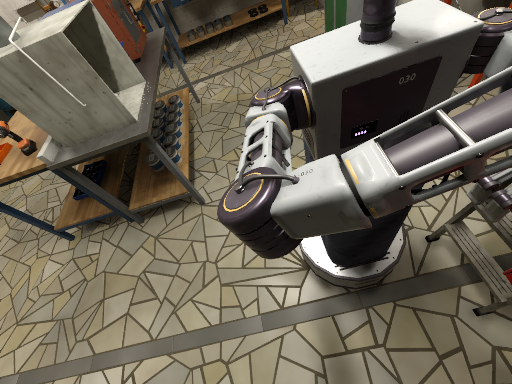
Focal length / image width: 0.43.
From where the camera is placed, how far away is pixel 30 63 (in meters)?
1.125

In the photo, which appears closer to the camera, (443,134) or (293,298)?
(443,134)

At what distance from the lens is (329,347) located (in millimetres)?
1281

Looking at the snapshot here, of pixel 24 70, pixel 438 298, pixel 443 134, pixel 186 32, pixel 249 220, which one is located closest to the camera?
pixel 443 134

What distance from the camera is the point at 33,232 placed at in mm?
2485

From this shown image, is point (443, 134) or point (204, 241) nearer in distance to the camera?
point (443, 134)

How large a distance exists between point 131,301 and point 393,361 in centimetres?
171.9

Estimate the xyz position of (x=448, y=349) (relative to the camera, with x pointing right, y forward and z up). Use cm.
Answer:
(94.8, 115.3, -77.6)

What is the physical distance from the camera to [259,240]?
0.303m

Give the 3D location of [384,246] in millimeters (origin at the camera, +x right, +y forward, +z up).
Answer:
(587, 1069, -249)

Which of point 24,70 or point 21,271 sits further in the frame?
point 21,271

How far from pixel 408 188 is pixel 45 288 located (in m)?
2.798

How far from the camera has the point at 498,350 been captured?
3.631 feet

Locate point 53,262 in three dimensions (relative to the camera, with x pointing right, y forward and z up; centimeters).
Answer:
(-187.7, 216.9, -65.4)

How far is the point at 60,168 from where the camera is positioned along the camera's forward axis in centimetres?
150.5

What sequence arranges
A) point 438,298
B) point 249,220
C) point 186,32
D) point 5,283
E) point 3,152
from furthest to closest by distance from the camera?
1. point 186,32
2. point 5,283
3. point 3,152
4. point 438,298
5. point 249,220

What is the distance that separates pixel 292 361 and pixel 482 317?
997 mm

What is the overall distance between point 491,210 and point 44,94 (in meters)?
1.799

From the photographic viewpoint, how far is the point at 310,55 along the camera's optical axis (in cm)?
54.0

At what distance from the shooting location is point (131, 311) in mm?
1700

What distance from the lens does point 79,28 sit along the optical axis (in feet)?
4.721

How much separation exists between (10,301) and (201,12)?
4.516 meters

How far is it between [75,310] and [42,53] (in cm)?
178.5
